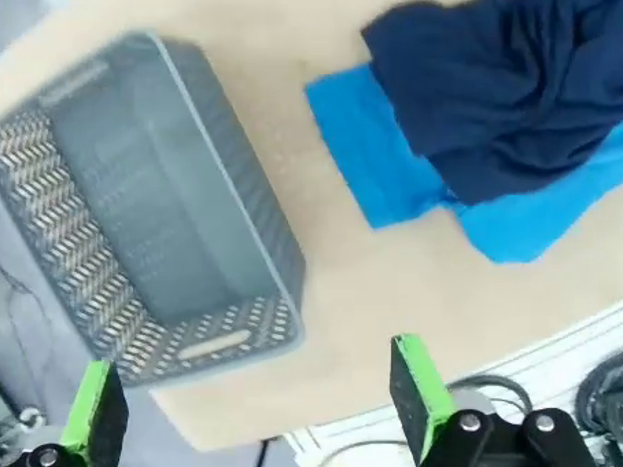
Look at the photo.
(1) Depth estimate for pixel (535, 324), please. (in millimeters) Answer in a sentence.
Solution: Seen from the camera, pixel (535, 324) lies at a depth of 542 millimeters.
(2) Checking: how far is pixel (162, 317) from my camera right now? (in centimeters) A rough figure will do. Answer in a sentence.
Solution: Pixel (162, 317) lies at roughly 57 centimeters from the camera.
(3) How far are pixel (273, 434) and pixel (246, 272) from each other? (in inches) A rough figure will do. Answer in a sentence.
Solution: The distance from pixel (273, 434) to pixel (246, 272) is 10 inches.
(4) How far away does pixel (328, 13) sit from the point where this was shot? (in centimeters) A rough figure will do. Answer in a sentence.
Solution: Seen from the camera, pixel (328, 13) lies at a depth of 44 centimeters.
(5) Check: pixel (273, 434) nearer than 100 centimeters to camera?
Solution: Yes.
